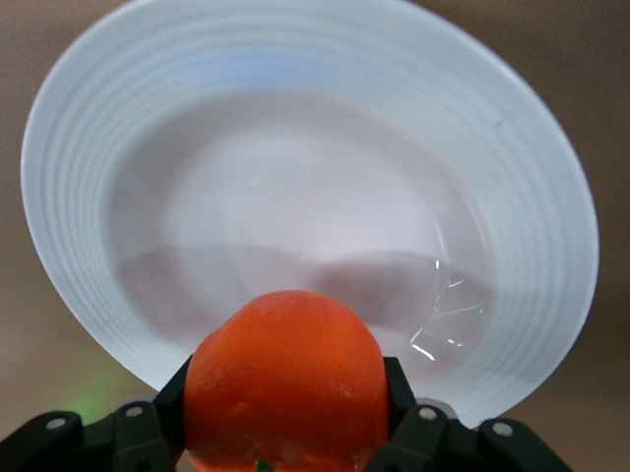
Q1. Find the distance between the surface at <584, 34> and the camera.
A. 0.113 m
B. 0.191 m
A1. A

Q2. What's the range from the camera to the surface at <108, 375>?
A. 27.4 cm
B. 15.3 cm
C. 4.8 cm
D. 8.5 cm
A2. A

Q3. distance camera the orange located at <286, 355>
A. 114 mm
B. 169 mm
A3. A

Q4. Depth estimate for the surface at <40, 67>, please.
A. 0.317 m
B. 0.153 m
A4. B

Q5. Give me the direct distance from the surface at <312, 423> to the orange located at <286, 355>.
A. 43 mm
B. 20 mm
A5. B

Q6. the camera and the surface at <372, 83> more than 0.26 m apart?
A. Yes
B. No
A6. B

